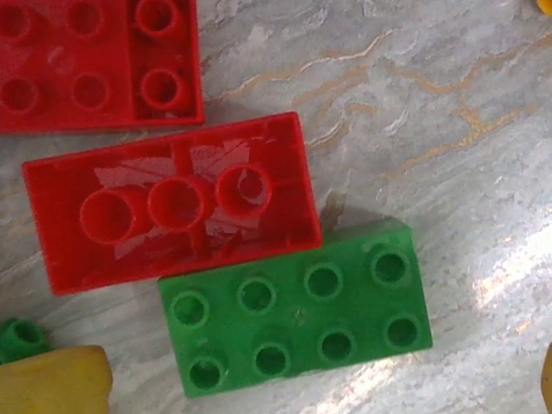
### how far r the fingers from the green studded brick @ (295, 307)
roughly 2.0cm

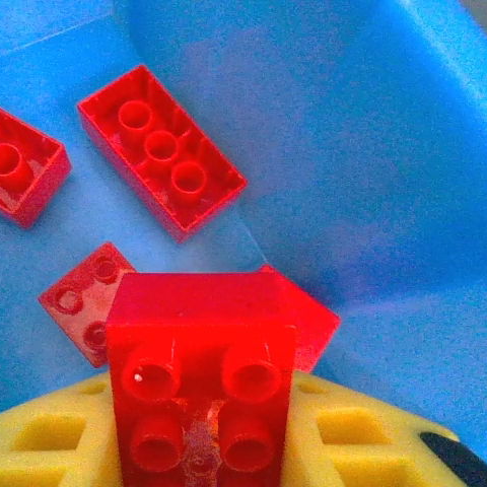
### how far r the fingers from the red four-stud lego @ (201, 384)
roughly 2.8cm

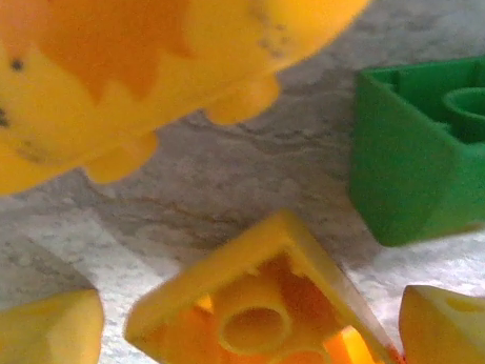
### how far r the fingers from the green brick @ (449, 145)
roughly 6.0cm

